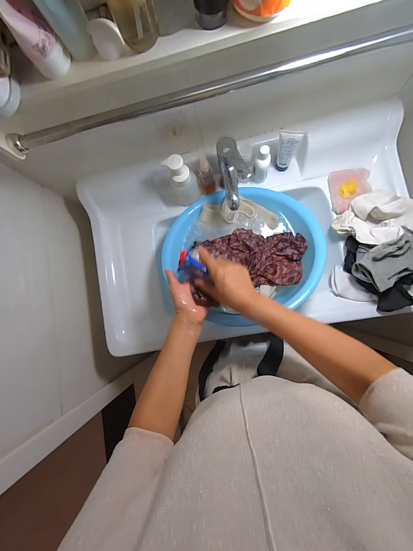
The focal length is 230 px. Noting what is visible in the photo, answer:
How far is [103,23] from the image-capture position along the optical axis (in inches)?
9.51

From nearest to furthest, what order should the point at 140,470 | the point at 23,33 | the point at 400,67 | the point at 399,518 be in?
the point at 399,518 → the point at 23,33 → the point at 140,470 → the point at 400,67

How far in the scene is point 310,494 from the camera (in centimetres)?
17.1

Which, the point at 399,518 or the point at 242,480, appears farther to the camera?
the point at 242,480

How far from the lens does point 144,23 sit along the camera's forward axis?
24.1 cm

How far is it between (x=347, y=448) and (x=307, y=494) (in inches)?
1.94

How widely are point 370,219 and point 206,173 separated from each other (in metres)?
0.433

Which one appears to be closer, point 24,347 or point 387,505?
point 387,505

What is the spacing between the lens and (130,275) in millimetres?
652

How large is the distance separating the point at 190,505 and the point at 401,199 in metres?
0.689

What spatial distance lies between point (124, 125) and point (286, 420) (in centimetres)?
84.4

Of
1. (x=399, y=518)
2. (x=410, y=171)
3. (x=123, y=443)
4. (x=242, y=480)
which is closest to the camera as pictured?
(x=399, y=518)

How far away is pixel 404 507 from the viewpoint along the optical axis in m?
0.152

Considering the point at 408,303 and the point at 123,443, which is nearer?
the point at 123,443

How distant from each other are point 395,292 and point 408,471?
0.467 m

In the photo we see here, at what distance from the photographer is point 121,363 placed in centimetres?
79.2

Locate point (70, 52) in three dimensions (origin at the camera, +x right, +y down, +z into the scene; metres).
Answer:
(-0.160, -0.261, 0.265)

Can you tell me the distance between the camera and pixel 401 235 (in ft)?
1.621

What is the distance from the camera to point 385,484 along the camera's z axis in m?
0.164

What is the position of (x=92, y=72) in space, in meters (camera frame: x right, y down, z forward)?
(-0.135, -0.240, 0.267)

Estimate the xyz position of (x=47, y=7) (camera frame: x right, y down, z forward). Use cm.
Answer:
(-15.0, -25.4, 21.4)

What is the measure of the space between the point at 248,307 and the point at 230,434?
0.658 ft

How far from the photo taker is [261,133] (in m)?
0.556
